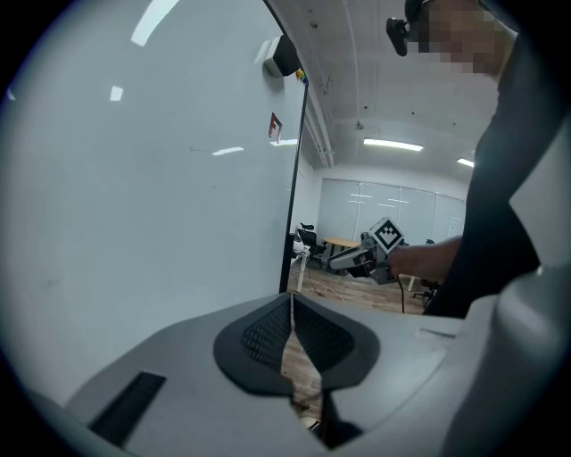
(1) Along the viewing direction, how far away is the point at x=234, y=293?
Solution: 0.22 m
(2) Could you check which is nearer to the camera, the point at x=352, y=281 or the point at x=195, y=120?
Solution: the point at x=195, y=120
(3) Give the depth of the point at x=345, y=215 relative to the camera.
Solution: 3.37 m
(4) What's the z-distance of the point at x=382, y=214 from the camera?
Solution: 3.03 m
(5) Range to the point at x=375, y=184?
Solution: 3.05 m
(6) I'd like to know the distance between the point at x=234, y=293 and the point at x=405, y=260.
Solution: 0.40 m
